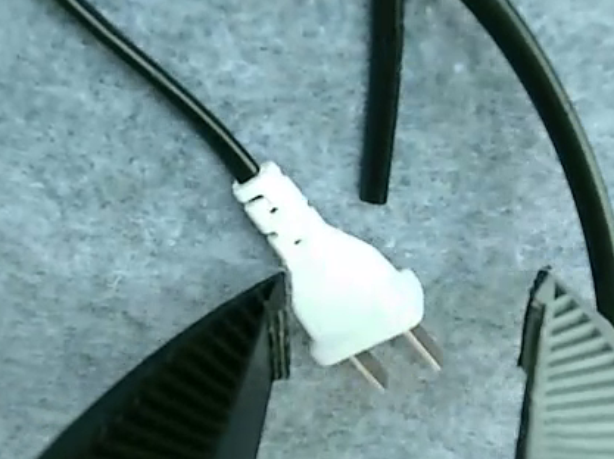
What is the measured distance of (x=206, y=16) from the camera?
103mm

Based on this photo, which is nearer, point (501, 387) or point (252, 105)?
point (252, 105)

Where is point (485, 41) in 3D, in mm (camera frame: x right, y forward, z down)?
(28, 103, -30)

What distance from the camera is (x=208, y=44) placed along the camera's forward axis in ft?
0.35

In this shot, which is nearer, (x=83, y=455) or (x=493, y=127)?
(x=83, y=455)

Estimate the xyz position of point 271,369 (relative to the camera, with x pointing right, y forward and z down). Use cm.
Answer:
(-0.6, 11.7, 2.4)

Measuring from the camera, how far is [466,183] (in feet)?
0.39

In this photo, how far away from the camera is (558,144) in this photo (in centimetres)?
9.9

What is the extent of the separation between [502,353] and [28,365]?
10.1 cm

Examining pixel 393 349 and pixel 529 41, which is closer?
pixel 529 41

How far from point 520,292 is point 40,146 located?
0.09 m

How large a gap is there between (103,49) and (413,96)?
5.1cm

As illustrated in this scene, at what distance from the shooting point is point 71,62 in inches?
4.25

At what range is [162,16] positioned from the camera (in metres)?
0.10

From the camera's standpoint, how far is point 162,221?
0.12 m

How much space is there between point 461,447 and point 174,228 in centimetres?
8.6

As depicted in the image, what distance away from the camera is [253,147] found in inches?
4.56
